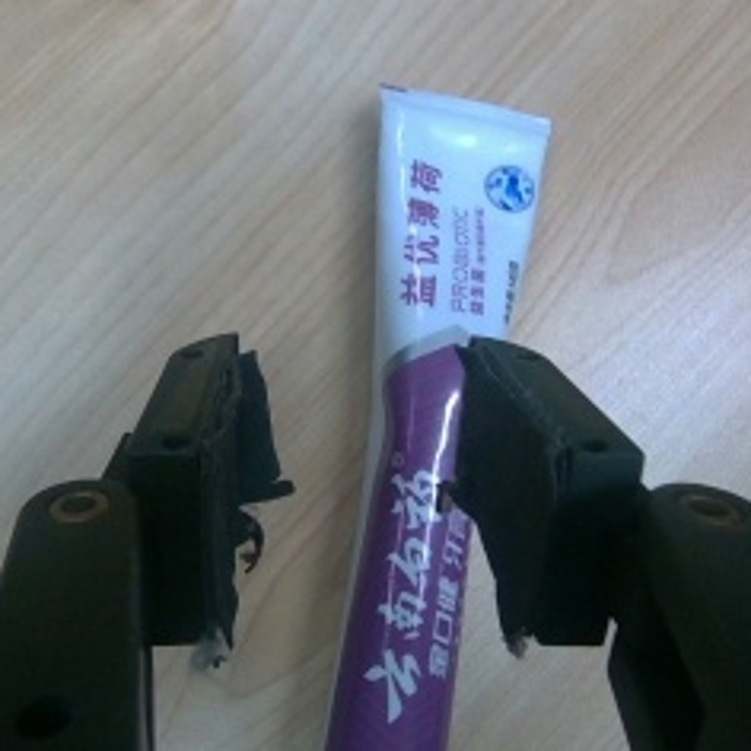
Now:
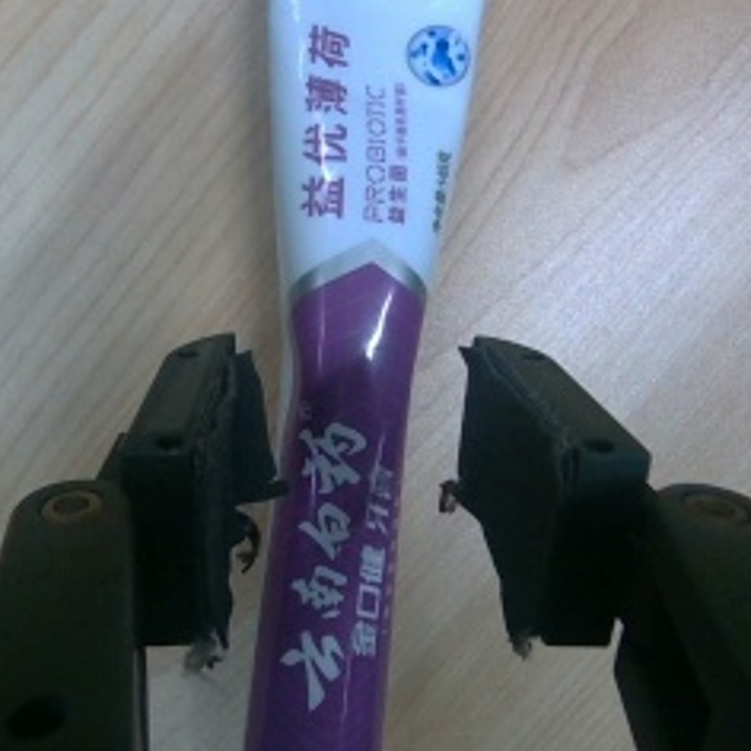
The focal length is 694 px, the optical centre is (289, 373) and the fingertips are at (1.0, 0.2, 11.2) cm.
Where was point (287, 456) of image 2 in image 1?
[376, 496]
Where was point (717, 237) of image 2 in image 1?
[735, 344]
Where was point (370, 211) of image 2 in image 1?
[456, 303]
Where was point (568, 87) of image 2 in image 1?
[610, 218]
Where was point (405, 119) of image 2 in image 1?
[484, 234]
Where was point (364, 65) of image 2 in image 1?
[452, 192]
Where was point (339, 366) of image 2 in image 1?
[425, 425]
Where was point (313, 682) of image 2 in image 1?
[393, 697]
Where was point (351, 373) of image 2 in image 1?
[435, 431]
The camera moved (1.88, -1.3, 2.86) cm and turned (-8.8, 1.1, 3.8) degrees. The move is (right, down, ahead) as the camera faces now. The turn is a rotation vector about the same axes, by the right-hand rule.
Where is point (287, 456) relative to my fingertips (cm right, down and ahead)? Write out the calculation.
Match in image 1: (376, 496)
Lens distortion: small
Corrected for the turn = (376, 496) rotated by (8.8, -1.1, -3.8) degrees = (366, 383)
Disparity in x = 366 − 287 = 79 px
Pixels from centre = 366 − 289 = 77 px
Depth = (focal length × move right − pixels from centre × move ahead) / disparity = (694 × 1.88 − 77 × 2.86) / 79 = (1304.72 − 220.22) / 79 = 1084.5 / 79 = 13.7 cm
Right of the camera = (x − centre x) × depth / focal length = (287 − 289) × 13.7 / 694 = 0.0 cm
Down from the camera = (y − centre y) × depth / focal length = (456 − 373) × 13.7 / 694 = 1.6 cm
Offset = (right, down, depth) − fingertips = (0.0, 1.6, 13.7) − (1.0, 0.2, 11.2) = (-1.0, 1.4, 2.5) cm
If I closed now, would that point be between the fingertips? no
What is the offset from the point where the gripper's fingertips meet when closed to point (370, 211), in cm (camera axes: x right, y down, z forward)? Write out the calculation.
Match in image 1: (456, 303)
Lens distortion: small
Corrected for the turn = (456, 303) rotated by (8.8, -1.1, -3.8) degrees = (438, 182)
Disparity in x = 438 − 370 = 68 px
Pixels from centre = 438 − 289 = 149 px
Depth = (focal length × move right − pixels from centre × move ahead) / disparity = (694 × 1.88 − 149 × 2.86) / 68 = (1304.72 − 426.14) / 68 = 878.58 / 68 = 12.9 cm
Right of the camera = (x − centre x) × depth / focal length = (370 − 289) × 12.9 / 694 = 1.5 cm
Down from the camera = (y − centre y) × depth / focal length = (211 − 373) × 12.9 / 694 = -3.0 cm
Offset = (right, down, depth) − fingertips = (1.5, -3.0, 12.9) − (1.0, 0.2, 11.2) = (0.5, -3.2, 1.7) cm
If I closed now, would that point be between the fingertips? no
